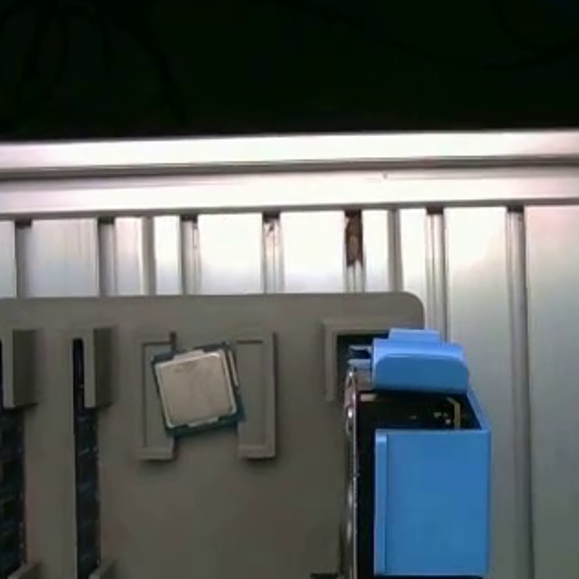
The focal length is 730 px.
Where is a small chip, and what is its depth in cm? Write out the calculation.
Position in the image: (195, 380)
Opposite edges: (160, 397), (237, 381)
Size in pixels = √((237 - 160)² + (397 - 381)²) = 79 px
Actual size ≈ 3.6 cm
Distance from the camera = focal length × actual size / size in pixels = 730 × 3.6 / 79 = 33.3 cm
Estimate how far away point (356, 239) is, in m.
0.36
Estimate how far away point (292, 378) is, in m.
0.34
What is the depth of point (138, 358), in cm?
33.5
